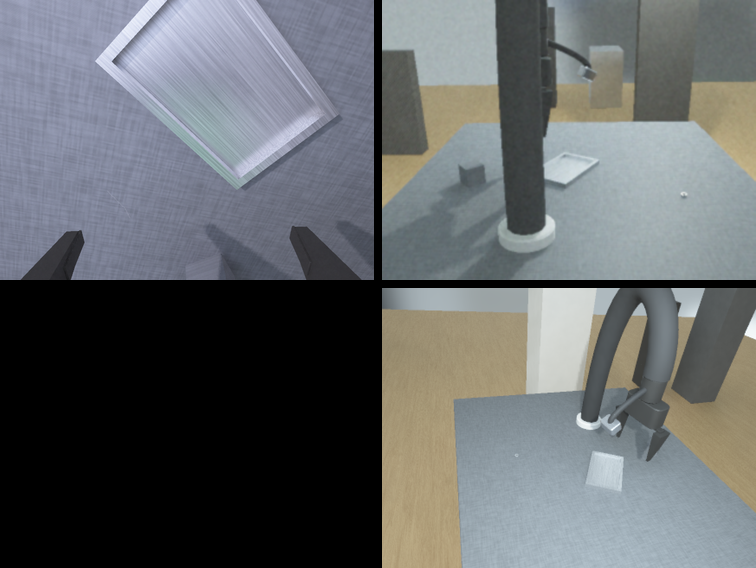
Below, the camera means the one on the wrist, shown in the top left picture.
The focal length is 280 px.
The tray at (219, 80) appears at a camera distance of 8 inches.
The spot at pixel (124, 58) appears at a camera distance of 7 inches.
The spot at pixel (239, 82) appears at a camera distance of 8 inches.
